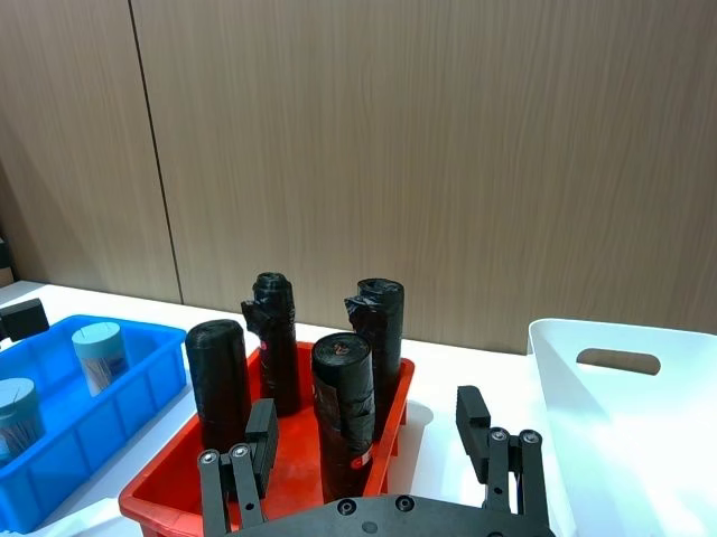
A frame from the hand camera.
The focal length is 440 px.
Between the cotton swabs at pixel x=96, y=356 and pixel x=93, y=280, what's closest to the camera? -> Closer: the cotton swabs at pixel x=96, y=356
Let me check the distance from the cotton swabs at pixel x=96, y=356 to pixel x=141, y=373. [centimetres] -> Approximately 7.3 cm.
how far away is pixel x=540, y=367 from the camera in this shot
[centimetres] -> Around 46.3 cm.
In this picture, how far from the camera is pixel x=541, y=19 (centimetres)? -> 46.0 cm from the camera.
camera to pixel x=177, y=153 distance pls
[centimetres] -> 66.9 cm.
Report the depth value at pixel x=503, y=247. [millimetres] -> Depth: 562 mm.
